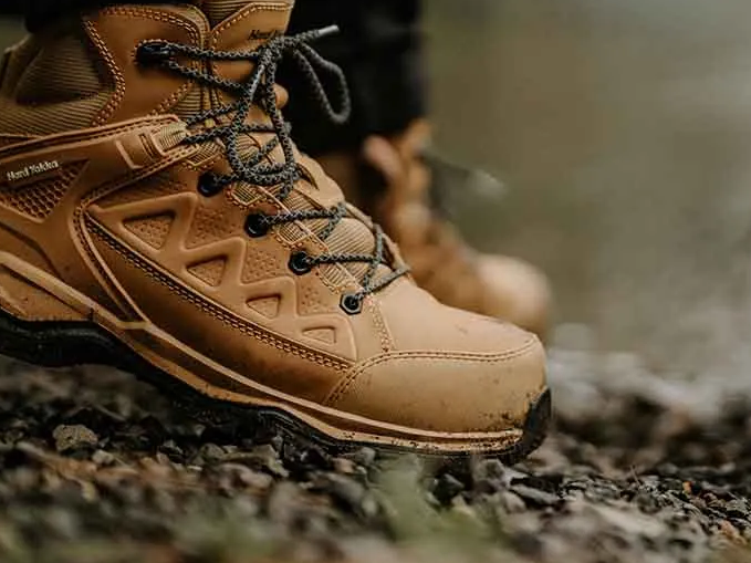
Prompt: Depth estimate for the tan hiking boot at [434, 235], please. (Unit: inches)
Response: Its depth is about 47.4 inches.

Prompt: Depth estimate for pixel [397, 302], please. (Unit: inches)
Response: Its depth is about 37.3 inches.

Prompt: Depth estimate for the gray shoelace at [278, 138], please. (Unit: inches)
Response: Its depth is about 36.6 inches.

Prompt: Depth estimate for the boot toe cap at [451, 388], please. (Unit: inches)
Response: Its depth is about 36.9 inches.

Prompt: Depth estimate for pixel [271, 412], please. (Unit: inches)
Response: Its depth is about 35.9 inches.

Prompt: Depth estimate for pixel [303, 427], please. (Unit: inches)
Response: Its depth is about 36.0 inches.

